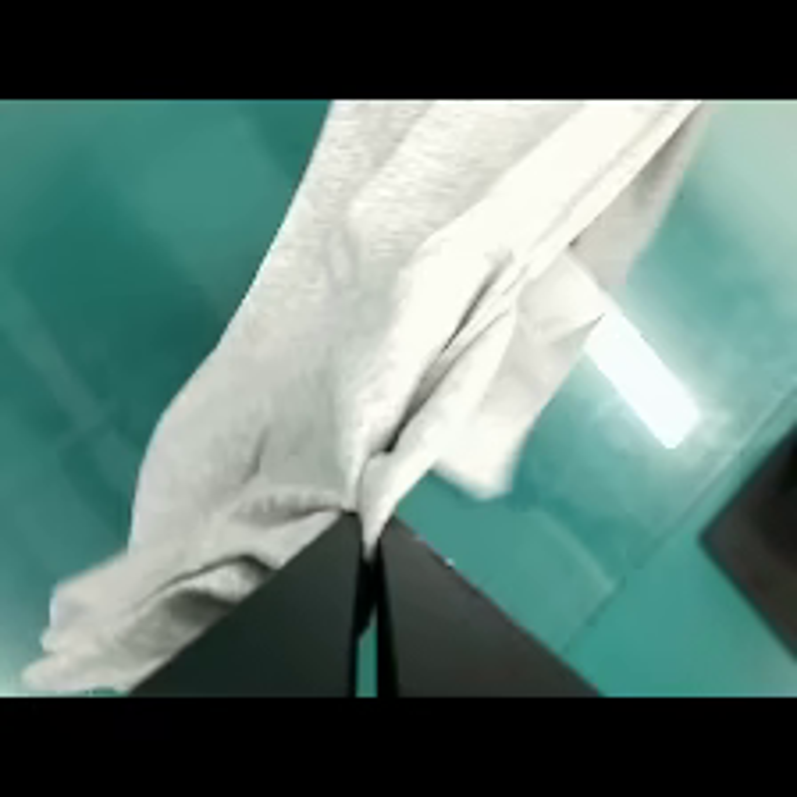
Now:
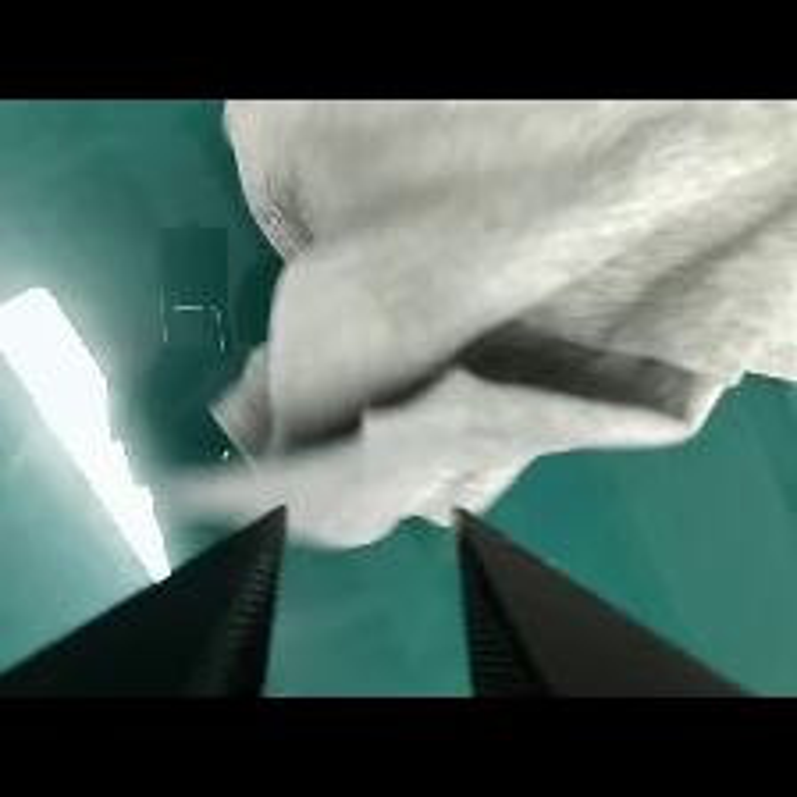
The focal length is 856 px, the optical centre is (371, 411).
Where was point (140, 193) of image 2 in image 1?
out of view
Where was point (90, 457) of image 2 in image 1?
out of view
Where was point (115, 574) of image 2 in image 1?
out of view
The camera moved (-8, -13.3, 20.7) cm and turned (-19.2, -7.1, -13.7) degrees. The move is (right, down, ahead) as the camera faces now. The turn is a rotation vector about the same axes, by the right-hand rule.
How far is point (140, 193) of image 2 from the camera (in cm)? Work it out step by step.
Same point in image 1: out of view, so can't triangulate
Estimated depth ≈ 24.6 cm
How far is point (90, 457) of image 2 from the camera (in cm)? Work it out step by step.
Same point in image 1: out of view, so can't triangulate
Estimated depth ≈ 25.7 cm
